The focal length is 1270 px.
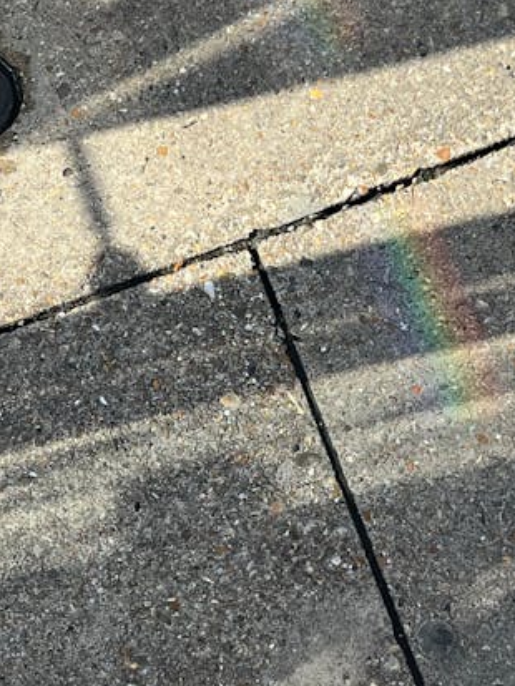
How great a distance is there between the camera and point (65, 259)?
2331 mm

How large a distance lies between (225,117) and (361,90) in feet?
0.83

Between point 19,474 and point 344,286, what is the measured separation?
67 centimetres

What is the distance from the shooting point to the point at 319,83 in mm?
2328

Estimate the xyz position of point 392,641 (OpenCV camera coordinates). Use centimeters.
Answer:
(24, 53, 223)

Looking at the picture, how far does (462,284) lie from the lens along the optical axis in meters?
2.29

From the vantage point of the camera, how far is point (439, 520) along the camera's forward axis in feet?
7.37

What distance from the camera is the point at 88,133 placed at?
2.34 m

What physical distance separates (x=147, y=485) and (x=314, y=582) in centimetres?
34

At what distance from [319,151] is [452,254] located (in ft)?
1.00

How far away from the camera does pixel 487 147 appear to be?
230cm

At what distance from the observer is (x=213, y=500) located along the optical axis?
2272 millimetres

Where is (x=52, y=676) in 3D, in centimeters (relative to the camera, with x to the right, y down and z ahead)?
(-36, 59, 227)

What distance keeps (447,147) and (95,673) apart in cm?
114

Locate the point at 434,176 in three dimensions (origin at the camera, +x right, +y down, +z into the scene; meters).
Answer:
(0.32, -0.30, 2.31)

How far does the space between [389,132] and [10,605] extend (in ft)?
3.57

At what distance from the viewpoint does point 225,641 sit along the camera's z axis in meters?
2.25

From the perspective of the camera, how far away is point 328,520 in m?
2.26
